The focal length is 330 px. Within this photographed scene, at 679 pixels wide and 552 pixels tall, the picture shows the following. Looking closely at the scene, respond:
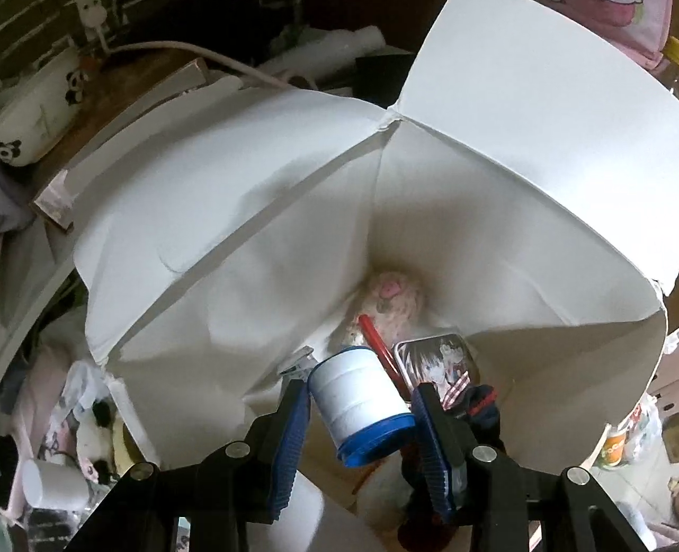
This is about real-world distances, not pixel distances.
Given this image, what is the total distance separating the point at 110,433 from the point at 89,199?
0.524ft

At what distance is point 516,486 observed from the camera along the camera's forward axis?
0.055 metres

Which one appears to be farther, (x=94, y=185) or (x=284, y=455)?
(x=94, y=185)

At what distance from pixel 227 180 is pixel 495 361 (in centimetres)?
21.0

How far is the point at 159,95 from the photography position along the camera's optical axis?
7.05 inches

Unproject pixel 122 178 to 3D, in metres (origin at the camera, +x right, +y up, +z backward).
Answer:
(-0.116, 0.055, -0.140)

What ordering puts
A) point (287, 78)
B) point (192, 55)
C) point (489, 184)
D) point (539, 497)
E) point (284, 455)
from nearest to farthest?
1. point (539, 497)
2. point (284, 455)
3. point (489, 184)
4. point (192, 55)
5. point (287, 78)

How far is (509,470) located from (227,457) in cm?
7.2

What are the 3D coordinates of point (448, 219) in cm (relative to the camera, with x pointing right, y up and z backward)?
(5.5, 2.9, -15.7)

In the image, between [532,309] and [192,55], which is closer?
[532,309]

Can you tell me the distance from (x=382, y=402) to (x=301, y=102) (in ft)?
0.440

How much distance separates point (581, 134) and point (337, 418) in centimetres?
13.6

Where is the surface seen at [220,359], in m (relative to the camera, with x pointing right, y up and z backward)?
(-0.059, -0.040, -0.150)

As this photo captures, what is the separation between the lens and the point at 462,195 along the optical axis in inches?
5.47

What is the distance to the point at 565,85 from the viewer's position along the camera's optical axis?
8.4 cm

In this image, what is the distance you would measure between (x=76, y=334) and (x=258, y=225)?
0.250m

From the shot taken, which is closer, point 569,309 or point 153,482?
point 153,482

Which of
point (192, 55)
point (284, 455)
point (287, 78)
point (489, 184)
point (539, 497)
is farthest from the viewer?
point (287, 78)

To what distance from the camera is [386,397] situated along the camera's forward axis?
0.329ft

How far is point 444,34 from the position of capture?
100 millimetres

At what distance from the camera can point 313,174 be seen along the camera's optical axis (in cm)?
11.4

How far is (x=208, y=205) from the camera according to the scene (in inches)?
4.18

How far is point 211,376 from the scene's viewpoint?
14.6 cm
